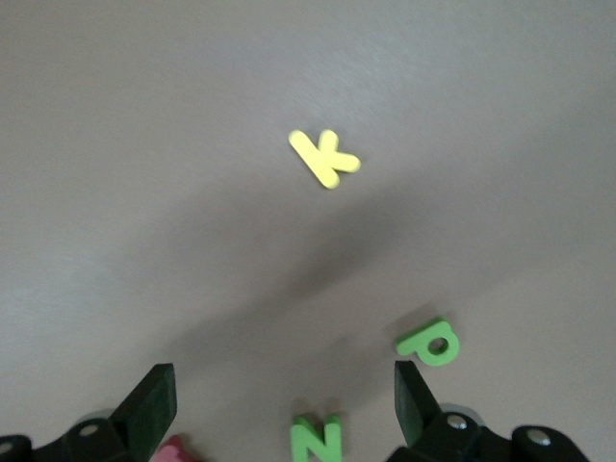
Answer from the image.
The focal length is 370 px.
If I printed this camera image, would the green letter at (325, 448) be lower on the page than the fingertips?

yes

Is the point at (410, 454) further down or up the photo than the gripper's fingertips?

down

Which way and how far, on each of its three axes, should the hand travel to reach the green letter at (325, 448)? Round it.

0.02 metres to the right, 0.07 metres down and 0.05 metres forward

